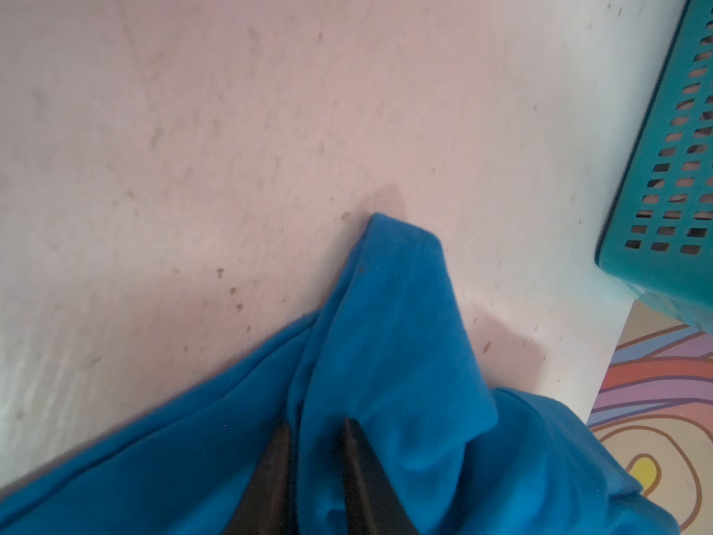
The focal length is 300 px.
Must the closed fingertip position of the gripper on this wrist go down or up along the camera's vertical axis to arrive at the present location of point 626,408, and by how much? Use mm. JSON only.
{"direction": "down", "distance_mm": 120}

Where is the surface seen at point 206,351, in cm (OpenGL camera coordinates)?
(-4.2, -2.2, -7.9)

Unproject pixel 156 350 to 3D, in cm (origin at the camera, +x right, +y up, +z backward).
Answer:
(-5.1, -2.0, -7.0)

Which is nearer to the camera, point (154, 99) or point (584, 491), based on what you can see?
point (154, 99)

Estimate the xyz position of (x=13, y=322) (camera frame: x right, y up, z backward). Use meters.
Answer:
(-0.070, -0.010, -0.051)

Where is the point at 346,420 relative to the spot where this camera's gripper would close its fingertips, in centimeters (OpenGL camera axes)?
(1.1, 0.7, 0.2)

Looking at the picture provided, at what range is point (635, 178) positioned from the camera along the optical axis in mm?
257

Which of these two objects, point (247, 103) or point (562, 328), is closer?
point (247, 103)

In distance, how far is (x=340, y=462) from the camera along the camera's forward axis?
0.089 meters

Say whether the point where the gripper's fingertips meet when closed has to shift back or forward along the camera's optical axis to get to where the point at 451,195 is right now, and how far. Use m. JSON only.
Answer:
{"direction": "forward", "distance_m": 0.041}

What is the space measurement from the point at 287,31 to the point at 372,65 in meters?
0.029

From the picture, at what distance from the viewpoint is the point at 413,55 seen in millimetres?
104

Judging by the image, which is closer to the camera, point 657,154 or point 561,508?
point 561,508

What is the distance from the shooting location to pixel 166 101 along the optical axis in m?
0.061

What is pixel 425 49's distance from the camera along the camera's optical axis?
106 mm

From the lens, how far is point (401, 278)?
10.0cm

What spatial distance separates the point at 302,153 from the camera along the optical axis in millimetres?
85

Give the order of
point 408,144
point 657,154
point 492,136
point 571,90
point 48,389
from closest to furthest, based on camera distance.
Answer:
1. point 48,389
2. point 408,144
3. point 492,136
4. point 571,90
5. point 657,154

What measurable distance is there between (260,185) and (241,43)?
31mm

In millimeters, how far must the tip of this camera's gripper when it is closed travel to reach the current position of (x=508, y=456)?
78

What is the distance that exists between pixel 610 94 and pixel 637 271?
0.118 meters

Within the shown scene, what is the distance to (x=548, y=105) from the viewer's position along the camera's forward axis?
0.168m

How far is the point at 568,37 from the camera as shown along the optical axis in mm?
165

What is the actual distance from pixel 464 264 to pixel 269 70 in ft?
0.381

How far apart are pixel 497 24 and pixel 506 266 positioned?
10.7 cm

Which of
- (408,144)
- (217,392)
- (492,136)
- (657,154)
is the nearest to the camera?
(217,392)

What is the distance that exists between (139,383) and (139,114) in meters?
0.060
